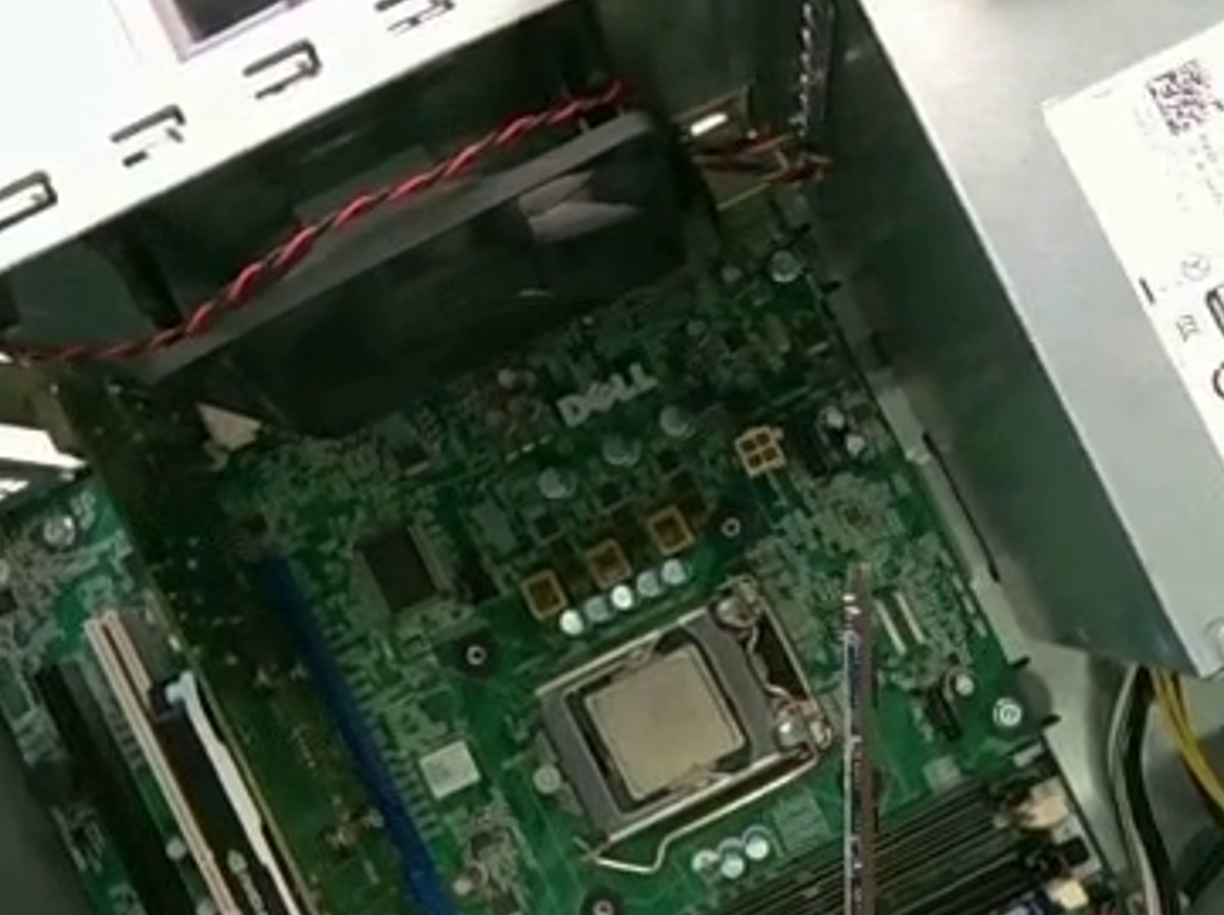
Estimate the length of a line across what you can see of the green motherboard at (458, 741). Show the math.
Real span ≈ 24.3 cm
Edge pixels: (96, 899), (945, 530)
Span in the image = √((945 - 96)² + (899 - 530)²) = 926 px
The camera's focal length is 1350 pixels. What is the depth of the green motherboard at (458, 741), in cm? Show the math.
Depth = focal length · real span / span in the image = 1350 · 24.3 / 926 = 35.4 cm
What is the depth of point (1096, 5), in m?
0.217
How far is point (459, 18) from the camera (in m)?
0.201
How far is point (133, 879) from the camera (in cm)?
34.5
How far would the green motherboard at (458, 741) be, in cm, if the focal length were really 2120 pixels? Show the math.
Depth = focal length · real span / span in the image = 2120 · 24.3 / 926 = 55.6 cm
